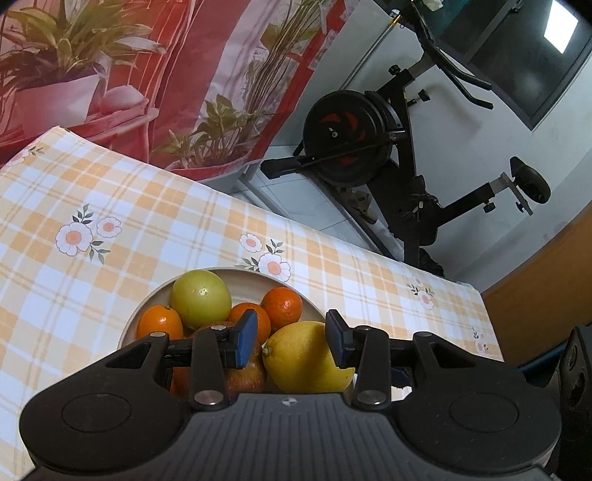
Question: Out of the printed red curtain @ x=148, y=74 and the green apple @ x=199, y=298, which one is the farther away?
Answer: The printed red curtain.

Question: Distance to the exercise bike @ x=355, y=137 exceeds distance to the big yellow lemon @ x=307, y=357 by how much, in mm?
Answer: Approx. 1003 mm.

Question: I need to know: is the beige bowl @ x=240, y=272 over 200 mm from the camera?
Answer: Yep.

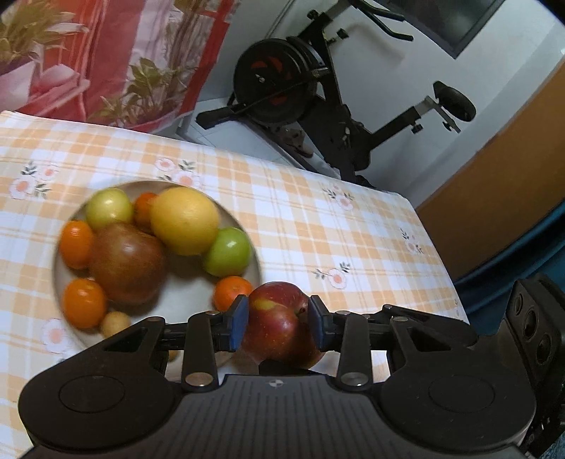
Question: Out of the red apple @ x=279, y=325 and the bench @ x=335, y=233, which one is the farther away?
Answer: The bench.

Question: Distance to the point at x=470, y=132 exceeds distance to the fruit plate @ x=191, y=285 by how much, in mm?
Answer: Approx. 733 mm.

Question: I need to know: is the point at x=375, y=102 over 700 mm from the camera?
Answer: Yep.

